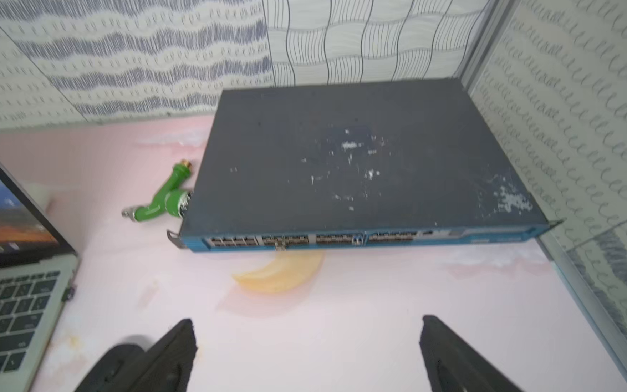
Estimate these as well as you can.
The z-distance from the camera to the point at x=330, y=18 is 407 mm.
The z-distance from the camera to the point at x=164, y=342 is 77 mm.
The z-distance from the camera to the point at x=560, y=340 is 268 mm.
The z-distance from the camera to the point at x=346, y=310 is 284 mm.
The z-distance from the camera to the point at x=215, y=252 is 323 mm.
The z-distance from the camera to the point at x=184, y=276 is 307 mm.
